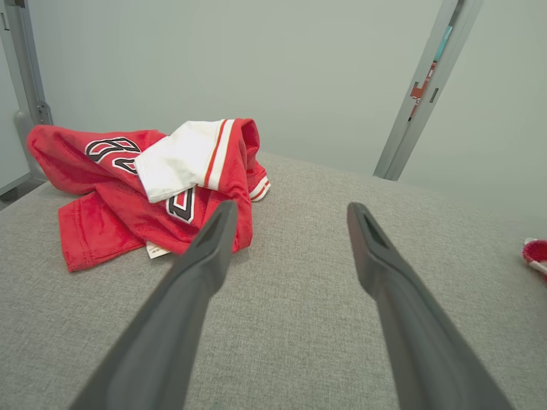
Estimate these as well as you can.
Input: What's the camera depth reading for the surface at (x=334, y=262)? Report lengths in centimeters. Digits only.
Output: 26.7
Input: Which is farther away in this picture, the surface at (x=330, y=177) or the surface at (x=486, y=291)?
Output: surface at (x=330, y=177)
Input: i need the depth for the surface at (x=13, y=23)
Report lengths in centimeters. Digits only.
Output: 61.9
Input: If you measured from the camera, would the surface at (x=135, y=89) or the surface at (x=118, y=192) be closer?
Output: surface at (x=118, y=192)
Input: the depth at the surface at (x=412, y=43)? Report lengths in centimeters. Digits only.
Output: 59.4
